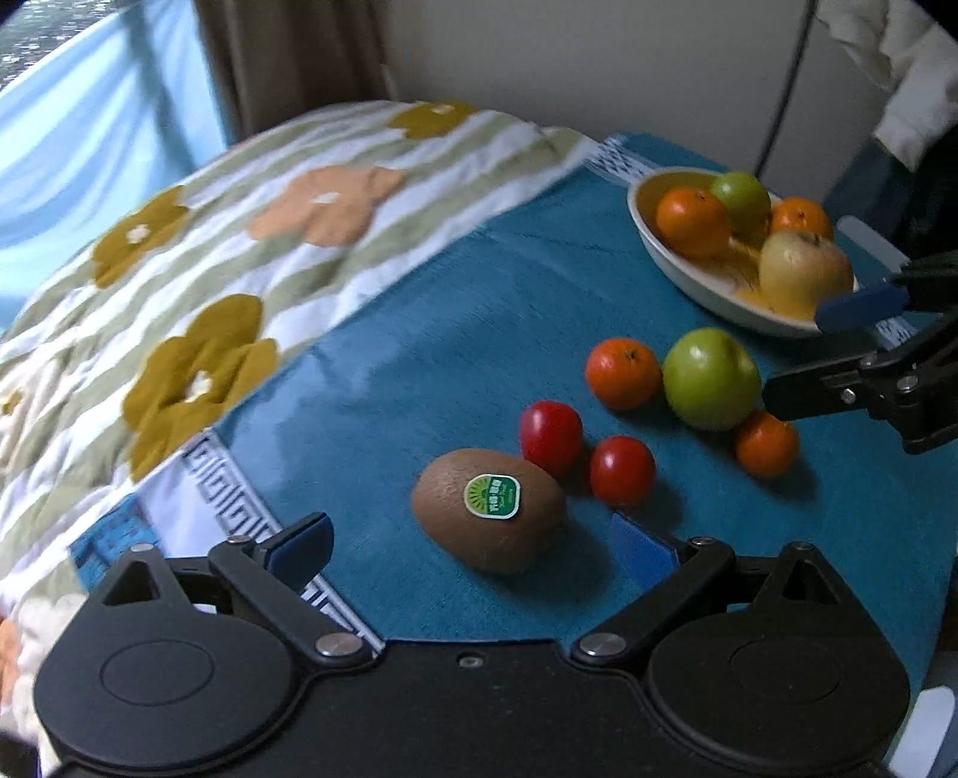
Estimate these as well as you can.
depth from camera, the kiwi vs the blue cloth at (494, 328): closer
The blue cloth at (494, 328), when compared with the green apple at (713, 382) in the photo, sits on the left.
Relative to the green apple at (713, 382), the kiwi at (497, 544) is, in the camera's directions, 10.2 cm left, 6.4 cm down and 2.2 cm back.
